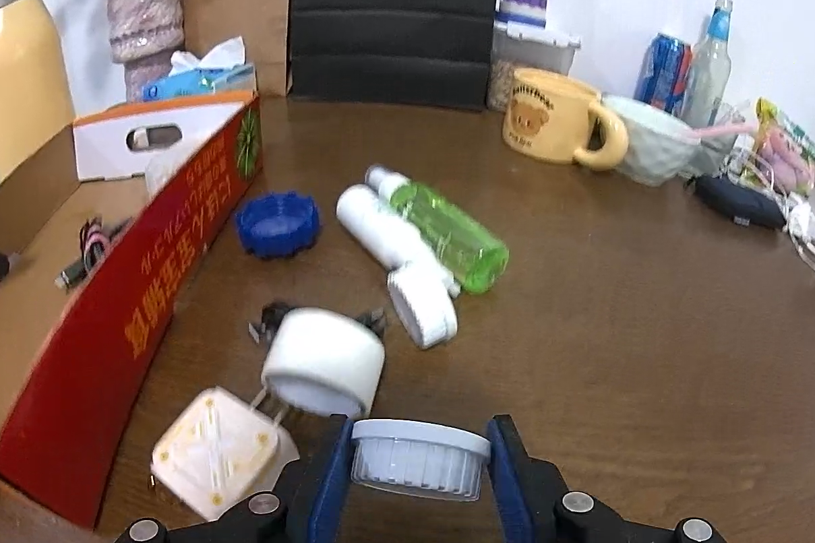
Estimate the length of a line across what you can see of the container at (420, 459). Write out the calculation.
Real span ≈ 3.3 cm
Edge pixels: (356, 448), (481, 469)
Span in the image = √((481 − 356)² + (469 − 448)²) = 127 px
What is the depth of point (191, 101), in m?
0.286
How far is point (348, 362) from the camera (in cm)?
14.5
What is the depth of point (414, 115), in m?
0.450
